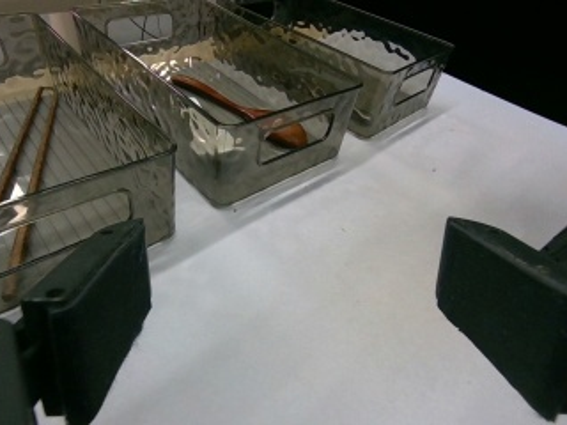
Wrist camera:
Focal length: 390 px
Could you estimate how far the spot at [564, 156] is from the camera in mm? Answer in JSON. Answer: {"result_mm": 467}
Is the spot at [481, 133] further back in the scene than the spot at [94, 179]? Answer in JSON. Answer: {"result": true}
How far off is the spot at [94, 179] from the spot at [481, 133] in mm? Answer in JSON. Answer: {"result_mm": 445}
